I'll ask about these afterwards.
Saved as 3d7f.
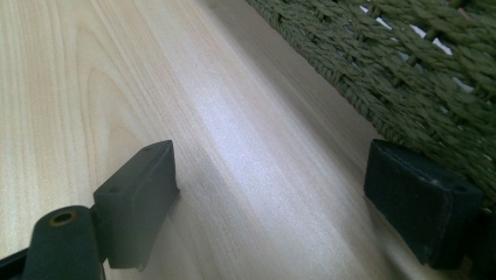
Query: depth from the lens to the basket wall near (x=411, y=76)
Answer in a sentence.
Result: The z-distance from the camera to the basket wall near (x=411, y=76) is 3.4 inches.
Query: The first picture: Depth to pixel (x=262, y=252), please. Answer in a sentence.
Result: Pixel (x=262, y=252) lies at roughly 3.6 inches from the camera.
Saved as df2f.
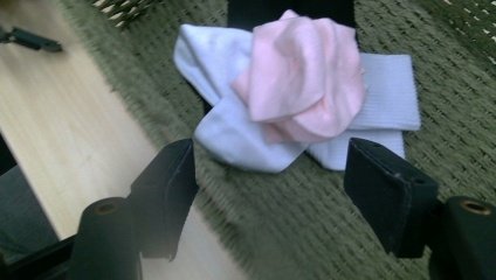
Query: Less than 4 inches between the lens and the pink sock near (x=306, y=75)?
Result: No.
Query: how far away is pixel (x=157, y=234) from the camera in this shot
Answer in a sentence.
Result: From where the picture was taken, pixel (x=157, y=234) is about 2.8 inches away.
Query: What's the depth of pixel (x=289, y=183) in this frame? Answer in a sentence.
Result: The camera sees pixel (x=289, y=183) at a depth of 9.0 inches.
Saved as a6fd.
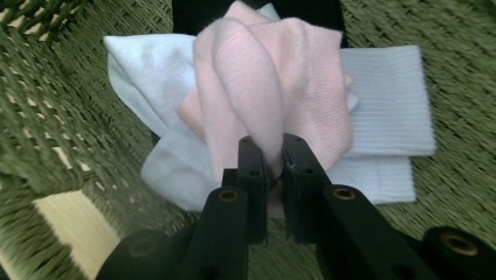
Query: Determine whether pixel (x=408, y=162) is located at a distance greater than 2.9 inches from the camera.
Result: Yes.
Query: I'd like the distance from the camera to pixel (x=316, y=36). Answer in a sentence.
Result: As far as I can tell, pixel (x=316, y=36) is 4.3 inches from the camera.
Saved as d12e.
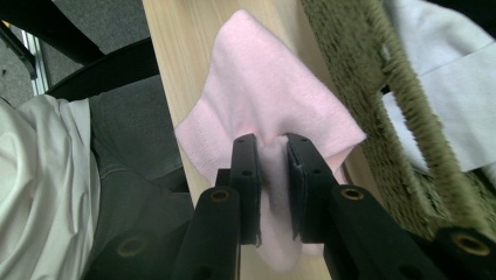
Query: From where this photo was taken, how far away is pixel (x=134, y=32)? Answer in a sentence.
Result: Relative to the camera, pixel (x=134, y=32) sits at a depth of 43.8 inches.
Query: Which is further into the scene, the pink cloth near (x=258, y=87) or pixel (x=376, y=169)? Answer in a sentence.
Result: Between the pink cloth near (x=258, y=87) and pixel (x=376, y=169), the greater distance from the camera belongs to pixel (x=376, y=169).
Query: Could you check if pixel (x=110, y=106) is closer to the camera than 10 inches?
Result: No.
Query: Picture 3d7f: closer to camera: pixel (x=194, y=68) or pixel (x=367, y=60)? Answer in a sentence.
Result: Between pixel (x=194, y=68) and pixel (x=367, y=60), the lens is nearest to pixel (x=367, y=60).
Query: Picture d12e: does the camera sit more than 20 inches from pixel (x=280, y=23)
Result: No.
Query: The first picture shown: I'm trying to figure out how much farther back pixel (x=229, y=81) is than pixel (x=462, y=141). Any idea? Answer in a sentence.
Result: Pixel (x=229, y=81) sits deeper in the scene than pixel (x=462, y=141), by 1.9 inches.
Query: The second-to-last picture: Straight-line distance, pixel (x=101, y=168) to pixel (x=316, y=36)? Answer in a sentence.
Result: The Euclidean distance from pixel (x=101, y=168) to pixel (x=316, y=36) measures 5.5 inches.
